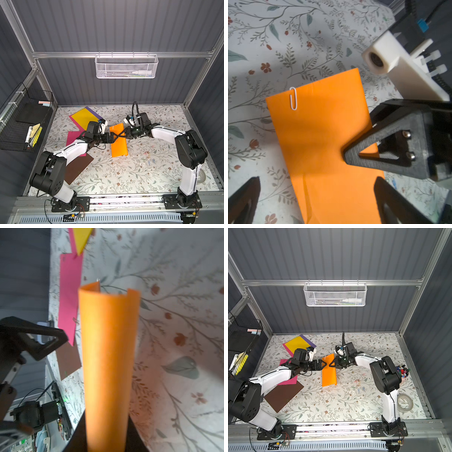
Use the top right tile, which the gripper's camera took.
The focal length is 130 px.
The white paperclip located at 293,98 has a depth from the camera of 123 millimeters.
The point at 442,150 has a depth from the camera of 136 millimeters.
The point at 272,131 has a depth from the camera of 168 millimeters.
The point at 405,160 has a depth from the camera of 147 millimeters.
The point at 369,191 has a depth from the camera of 151 millimeters.
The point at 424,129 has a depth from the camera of 135 millimeters.
